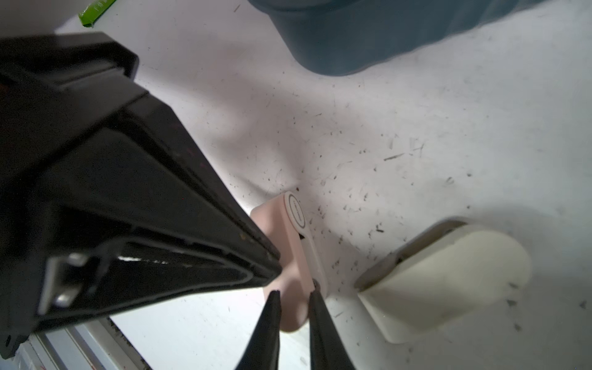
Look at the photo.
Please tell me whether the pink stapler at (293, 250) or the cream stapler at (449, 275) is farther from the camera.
The pink stapler
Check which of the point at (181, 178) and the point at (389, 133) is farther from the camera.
The point at (389, 133)
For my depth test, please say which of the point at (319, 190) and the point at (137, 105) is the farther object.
The point at (319, 190)
